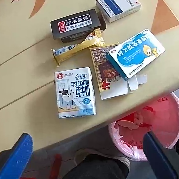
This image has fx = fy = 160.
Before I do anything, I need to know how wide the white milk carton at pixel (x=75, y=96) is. About 6.5 cm.
